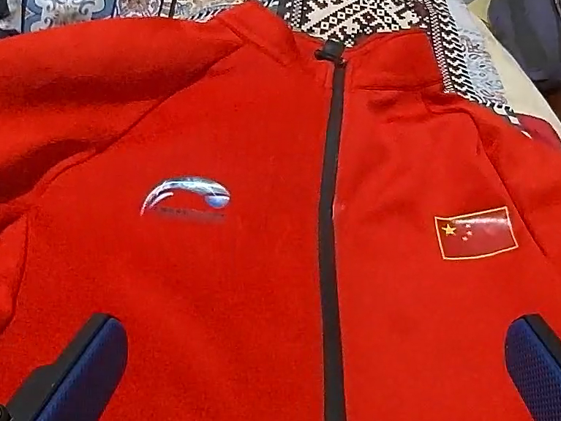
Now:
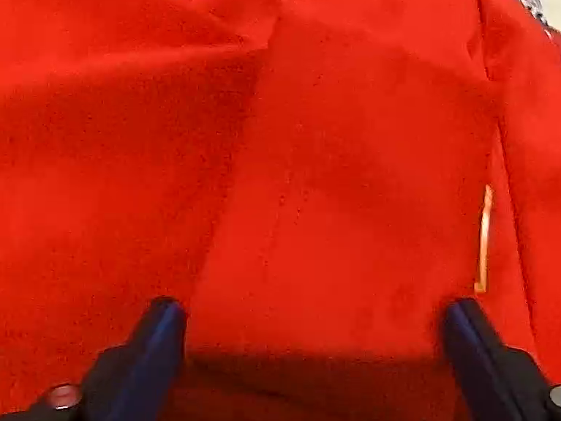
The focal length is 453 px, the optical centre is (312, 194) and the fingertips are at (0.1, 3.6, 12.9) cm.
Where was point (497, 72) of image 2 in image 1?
[492, 158]
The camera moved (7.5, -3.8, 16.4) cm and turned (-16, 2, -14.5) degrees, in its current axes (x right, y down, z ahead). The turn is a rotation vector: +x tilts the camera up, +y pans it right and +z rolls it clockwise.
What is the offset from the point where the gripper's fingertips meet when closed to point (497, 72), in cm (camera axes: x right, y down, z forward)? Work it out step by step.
In image 1: (492, 158)
Lens distortion: too large to triangulate
Estimated depth: about 17.1 cm
Right of the camera: about 7.6 cm
Down from the camera: about -5.0 cm
Offset = (right, down, depth) - fingertips = (7.6, -5.0, 17.1) - (0.1, 3.6, 12.9) = (7.5, -8.6, 4.2) cm
Between the fingers? no
